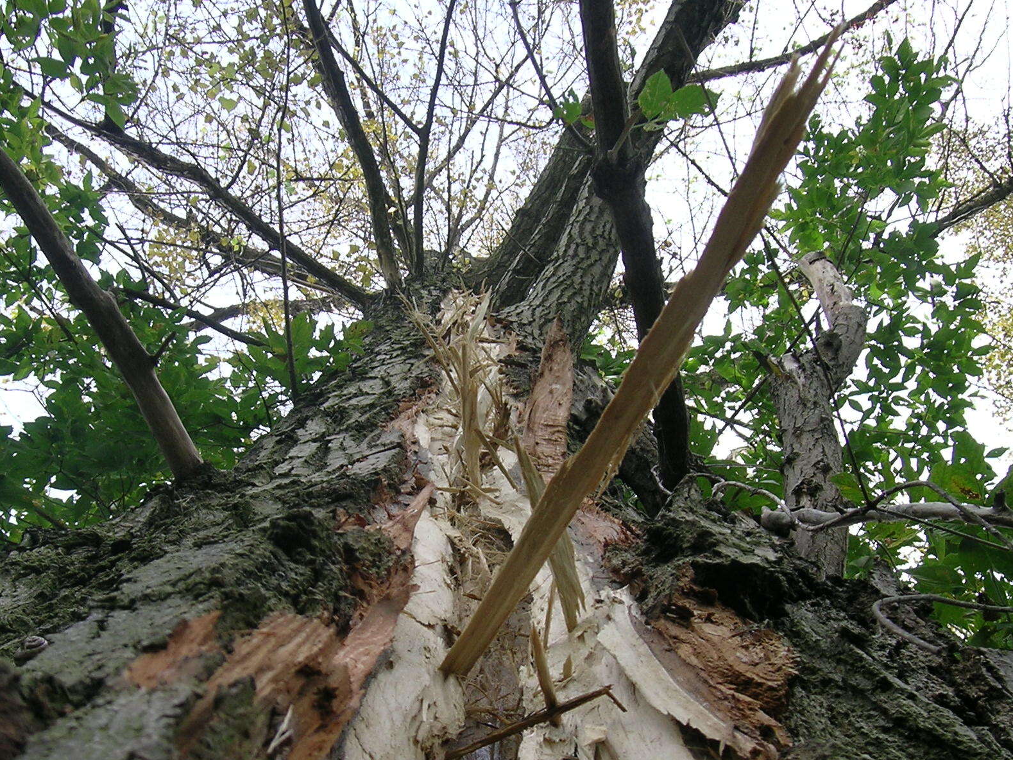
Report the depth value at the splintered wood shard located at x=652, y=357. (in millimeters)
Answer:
Approximately 573 millimeters.
